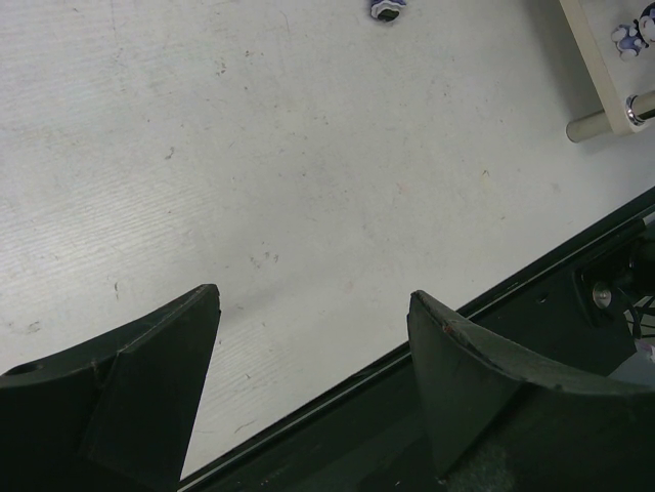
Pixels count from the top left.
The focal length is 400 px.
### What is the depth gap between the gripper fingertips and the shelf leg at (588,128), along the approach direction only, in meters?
0.294

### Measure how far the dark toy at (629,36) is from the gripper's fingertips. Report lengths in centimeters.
44.0

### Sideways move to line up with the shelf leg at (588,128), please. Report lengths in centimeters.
right 28.3

